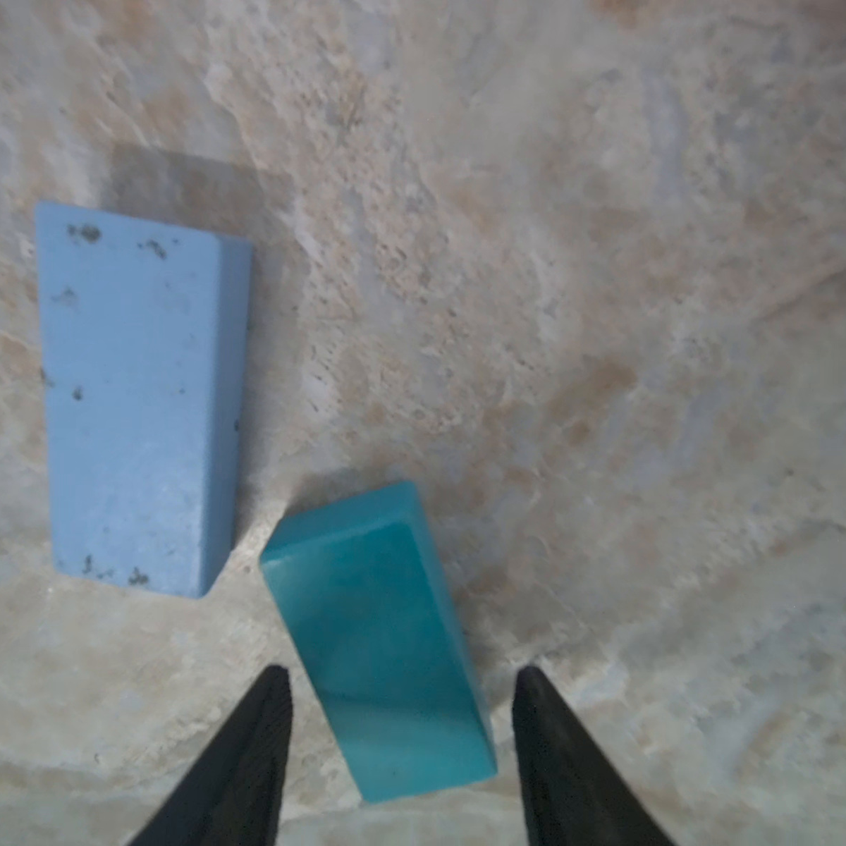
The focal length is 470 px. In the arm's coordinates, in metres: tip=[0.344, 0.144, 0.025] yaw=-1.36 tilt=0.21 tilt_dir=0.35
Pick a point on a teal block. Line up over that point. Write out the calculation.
Teal block: at (368, 585)
Going straight down, the gripper lands at: (410, 693)
Gap right in the image ~ -0.007 m
Gap up in the image ~ 0.027 m
Image right, in the arm's axes = (cos(yaw), sin(yaw)) = (cos(-1.36), sin(-1.36)) = (0.209, -0.978)
Image up, in the arm's axes = (-sin(yaw), cos(yaw)) = (0.978, 0.209)
Move = gap right * image right + gap up * image up = -0.007 * (0.209, -0.978) + 0.027 * (0.978, 0.209) = (0.025, 0.012) m
Target = tip + move = (0.344, 0.144) + (0.025, 0.012) = (0.369, 0.156) m
Length of the move = sqrt(0.025**2 + 0.012**2) = 0.028 m
Lined up to begin with (within 0.02 m)? 0.028 >= 0.02, so no
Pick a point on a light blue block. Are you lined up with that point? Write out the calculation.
Light blue block: at (132, 396)
Going straight down, the gripper lands at: (410, 693)
Gap right in the image ~ -0.046 m
Gap up in the image ~ 0.057 m
Image right, in the arm's axes = (cos(yaw), sin(yaw)) = (cos(-1.36), sin(-1.36)) = (0.209, -0.978)
Image up, in the arm's axes = (-sin(yaw), cos(yaw)) = (0.978, 0.209)
Move = gap right * image right + gap up * image up = -0.046 * (0.209, -0.978) + 0.057 * (0.978, 0.209) = (0.046, 0.057) m
Target = tip + move = (0.344, 0.144) + (0.046, 0.057) = (0.390, 0.201) m
Length of the move = sqrt(0.046**2 + 0.057**2) = 0.073 m
Lined up (within 0.02 m)? 0.073 >= 0.02, so no
